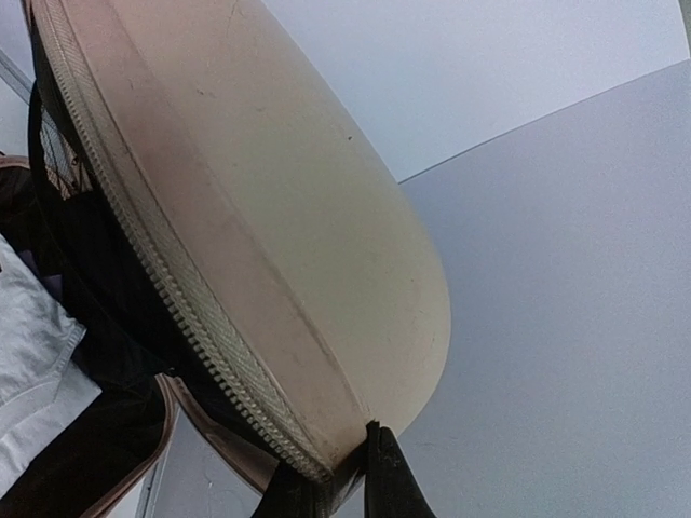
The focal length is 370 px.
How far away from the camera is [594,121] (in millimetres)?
384

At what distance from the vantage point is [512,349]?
0.302 metres

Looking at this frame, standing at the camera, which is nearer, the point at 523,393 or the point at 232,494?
the point at 523,393

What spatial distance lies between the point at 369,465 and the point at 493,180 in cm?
44.4

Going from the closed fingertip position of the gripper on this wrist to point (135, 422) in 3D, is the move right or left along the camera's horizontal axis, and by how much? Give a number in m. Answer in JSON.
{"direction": "left", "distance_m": 0.237}

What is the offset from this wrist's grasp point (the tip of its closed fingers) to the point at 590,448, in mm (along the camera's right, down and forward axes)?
(188, 90, 115)

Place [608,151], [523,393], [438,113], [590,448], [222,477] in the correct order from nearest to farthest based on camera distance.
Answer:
[590,448] → [523,393] → [608,151] → [222,477] → [438,113]

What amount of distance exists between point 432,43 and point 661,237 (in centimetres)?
34.8

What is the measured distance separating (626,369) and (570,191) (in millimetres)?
212

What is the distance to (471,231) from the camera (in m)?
0.417

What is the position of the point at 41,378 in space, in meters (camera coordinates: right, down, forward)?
(-0.325, 0.130, 0.304)

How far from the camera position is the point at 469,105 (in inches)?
18.17

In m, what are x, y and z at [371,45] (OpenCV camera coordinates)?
(0.044, -0.274, 0.420)

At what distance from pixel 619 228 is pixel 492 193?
0.556 feet

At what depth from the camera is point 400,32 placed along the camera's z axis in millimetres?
403

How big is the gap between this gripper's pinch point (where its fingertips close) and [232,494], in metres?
0.393

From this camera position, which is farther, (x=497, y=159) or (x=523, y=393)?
(x=497, y=159)

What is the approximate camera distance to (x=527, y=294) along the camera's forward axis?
1.065 ft

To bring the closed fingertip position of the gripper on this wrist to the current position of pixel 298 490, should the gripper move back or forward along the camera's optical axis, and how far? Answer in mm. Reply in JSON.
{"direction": "back", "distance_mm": 30}

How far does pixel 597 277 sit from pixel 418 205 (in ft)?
0.888

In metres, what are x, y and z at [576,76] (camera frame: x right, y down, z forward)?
(0.329, -0.254, 0.397)

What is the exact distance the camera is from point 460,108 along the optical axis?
0.468 meters

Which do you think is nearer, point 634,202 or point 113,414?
point 634,202

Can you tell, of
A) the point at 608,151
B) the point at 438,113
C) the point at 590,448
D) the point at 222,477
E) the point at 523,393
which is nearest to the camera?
the point at 590,448

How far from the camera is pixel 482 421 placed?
0.279 metres

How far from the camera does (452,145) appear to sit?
512mm

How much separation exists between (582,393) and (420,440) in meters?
0.147
